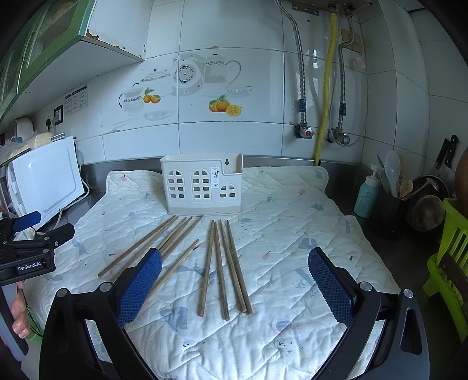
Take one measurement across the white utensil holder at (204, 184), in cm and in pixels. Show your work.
Real span ~ 18.7 cm
Edge pixels: (164, 185), (241, 183)
Span in pixels = sqrt((241 - 164)**2 + (185 - 183)**2) = 77 px
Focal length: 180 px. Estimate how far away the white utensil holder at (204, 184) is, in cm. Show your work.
Depth = focal length * real span / span in pixels = 180 * 18.7 / 77 = 43.7 cm
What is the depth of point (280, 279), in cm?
26.7
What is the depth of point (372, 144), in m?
0.471
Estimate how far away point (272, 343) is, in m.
0.167
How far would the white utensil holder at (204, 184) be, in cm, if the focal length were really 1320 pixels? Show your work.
Depth = focal length * real span / span in pixels = 1320 * 18.7 / 77 = 320.6 cm
